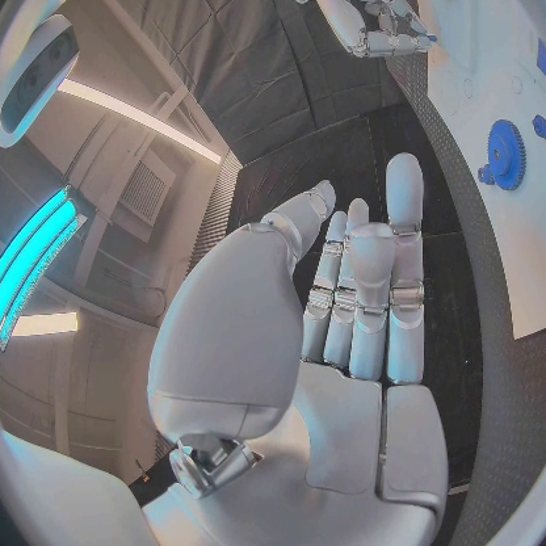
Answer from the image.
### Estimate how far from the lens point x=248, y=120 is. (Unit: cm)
108.6 centimetres

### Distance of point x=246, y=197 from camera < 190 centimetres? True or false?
true

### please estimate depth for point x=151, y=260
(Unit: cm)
152.9 centimetres

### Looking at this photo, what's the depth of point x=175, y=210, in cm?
171.7 centimetres

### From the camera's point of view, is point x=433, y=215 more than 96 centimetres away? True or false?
false

